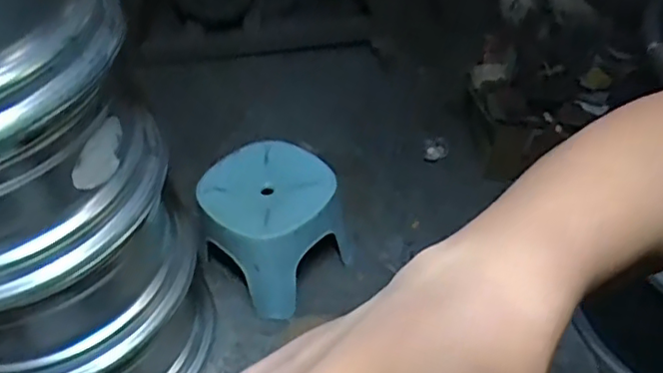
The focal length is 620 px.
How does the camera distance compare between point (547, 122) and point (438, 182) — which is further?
point (438, 182)

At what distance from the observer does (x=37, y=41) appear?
0.60 m

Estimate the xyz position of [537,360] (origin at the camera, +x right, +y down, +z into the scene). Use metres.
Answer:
(0.060, 0.051, 0.180)

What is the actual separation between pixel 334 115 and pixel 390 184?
18.3cm

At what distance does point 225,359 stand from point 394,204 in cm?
45.0

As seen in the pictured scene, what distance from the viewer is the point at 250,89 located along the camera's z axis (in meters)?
1.31

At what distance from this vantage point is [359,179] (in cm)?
127.6

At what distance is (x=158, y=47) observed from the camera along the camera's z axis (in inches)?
56.21

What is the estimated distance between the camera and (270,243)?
3.190 feet

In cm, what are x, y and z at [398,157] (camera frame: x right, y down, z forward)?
(14.1, -6.2, 129.5)

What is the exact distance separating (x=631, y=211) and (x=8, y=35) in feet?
1.87

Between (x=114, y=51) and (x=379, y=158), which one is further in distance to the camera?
(x=379, y=158)

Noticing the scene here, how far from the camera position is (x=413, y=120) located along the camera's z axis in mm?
1266

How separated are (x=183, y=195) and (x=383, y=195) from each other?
401 millimetres

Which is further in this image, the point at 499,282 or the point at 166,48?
the point at 166,48

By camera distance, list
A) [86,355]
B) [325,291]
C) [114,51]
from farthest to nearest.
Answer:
[325,291] → [86,355] → [114,51]

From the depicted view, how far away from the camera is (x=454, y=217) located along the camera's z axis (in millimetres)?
1213

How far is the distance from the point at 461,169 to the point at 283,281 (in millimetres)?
458

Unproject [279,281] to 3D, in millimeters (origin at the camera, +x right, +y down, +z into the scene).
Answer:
(-87, 158, 1028)

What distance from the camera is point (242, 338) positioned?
1047 mm

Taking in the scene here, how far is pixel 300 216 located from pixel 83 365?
1.231 ft

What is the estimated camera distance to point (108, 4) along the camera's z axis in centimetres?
68.5

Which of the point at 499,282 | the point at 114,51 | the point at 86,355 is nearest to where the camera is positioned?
the point at 499,282
